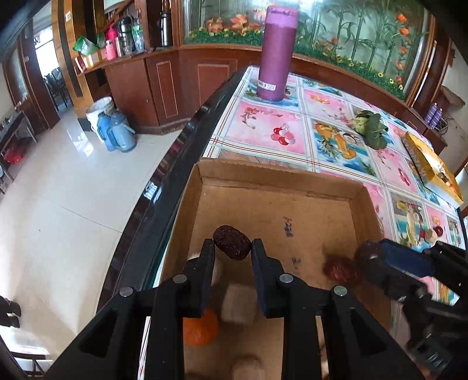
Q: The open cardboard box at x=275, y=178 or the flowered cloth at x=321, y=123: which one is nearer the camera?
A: The open cardboard box.
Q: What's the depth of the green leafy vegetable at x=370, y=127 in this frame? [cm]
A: 27.1 cm.
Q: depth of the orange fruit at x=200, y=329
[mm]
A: 102 mm.
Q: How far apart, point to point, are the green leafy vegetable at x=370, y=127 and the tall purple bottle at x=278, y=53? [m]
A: 0.238 m.
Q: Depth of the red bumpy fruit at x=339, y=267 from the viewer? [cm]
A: 13.8 cm.
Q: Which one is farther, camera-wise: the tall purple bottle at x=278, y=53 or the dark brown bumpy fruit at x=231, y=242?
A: The tall purple bottle.
